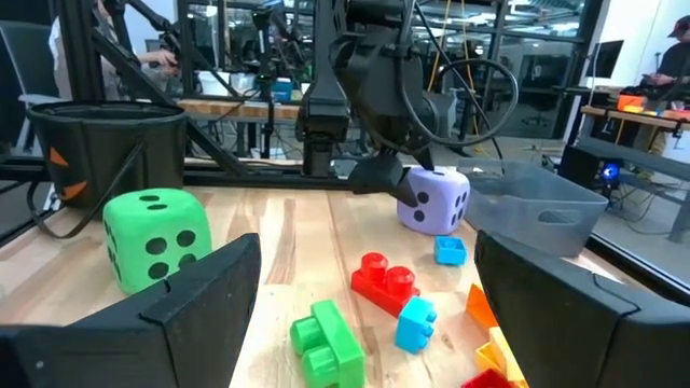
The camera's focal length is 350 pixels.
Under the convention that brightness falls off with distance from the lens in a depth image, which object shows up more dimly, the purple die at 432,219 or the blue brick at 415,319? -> the purple die
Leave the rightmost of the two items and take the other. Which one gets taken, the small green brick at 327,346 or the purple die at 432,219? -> the small green brick
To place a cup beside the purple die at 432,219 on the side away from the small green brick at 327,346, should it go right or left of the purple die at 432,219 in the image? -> right
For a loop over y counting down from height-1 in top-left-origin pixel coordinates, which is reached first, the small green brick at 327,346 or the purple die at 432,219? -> the small green brick
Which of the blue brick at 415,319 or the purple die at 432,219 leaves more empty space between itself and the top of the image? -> the blue brick
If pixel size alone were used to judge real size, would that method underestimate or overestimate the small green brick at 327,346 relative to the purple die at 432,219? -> overestimate
